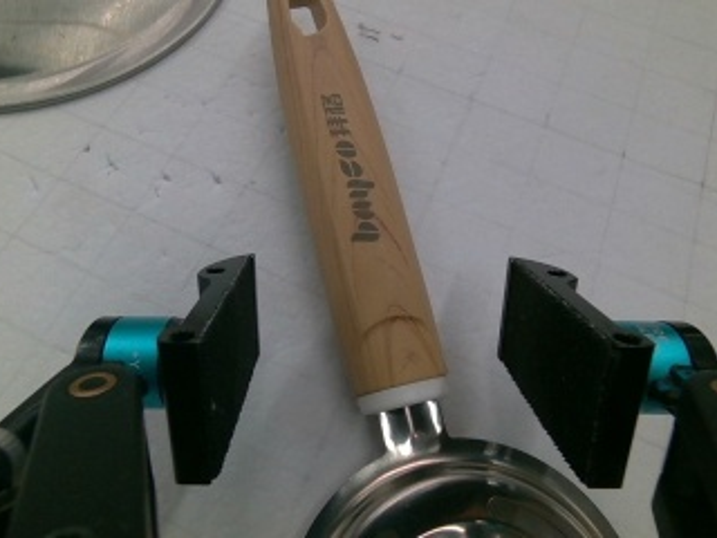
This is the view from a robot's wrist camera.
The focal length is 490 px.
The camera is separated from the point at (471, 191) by 14.1 cm.
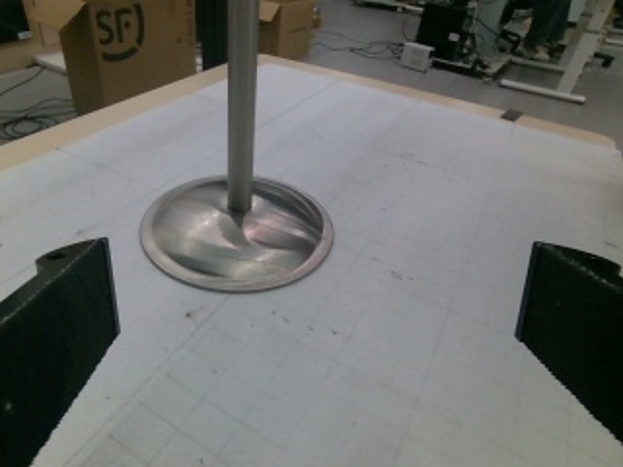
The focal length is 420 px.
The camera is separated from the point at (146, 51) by 168.6 cm.
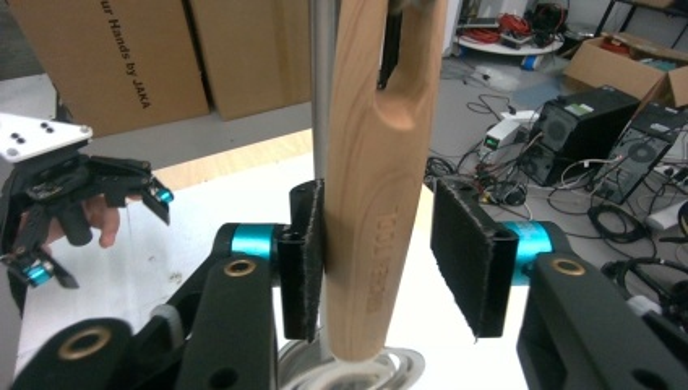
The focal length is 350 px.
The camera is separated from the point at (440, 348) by 39.8 cm.
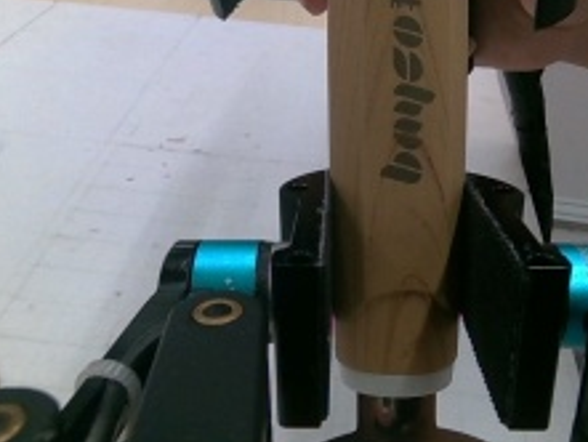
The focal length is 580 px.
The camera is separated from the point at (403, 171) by 8.2 cm.
